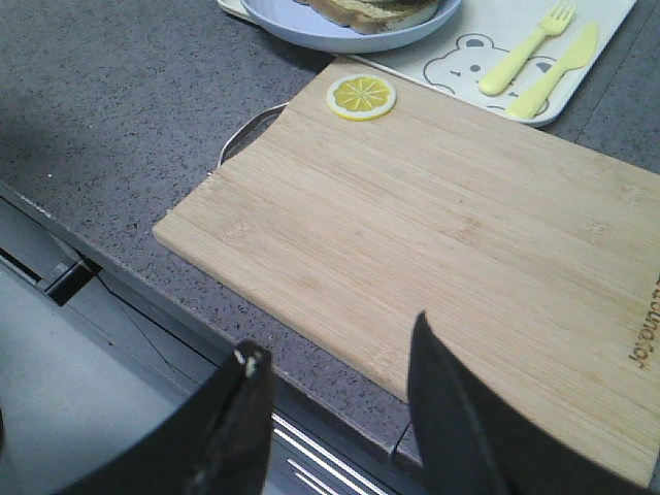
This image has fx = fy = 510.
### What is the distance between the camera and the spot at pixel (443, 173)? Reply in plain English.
That's 38.0 cm.

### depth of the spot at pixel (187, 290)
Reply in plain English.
34.5 cm.

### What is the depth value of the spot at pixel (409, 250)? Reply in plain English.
It's roughly 34.2 cm from the lens.

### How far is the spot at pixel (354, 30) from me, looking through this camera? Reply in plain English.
It's 48.8 cm away.

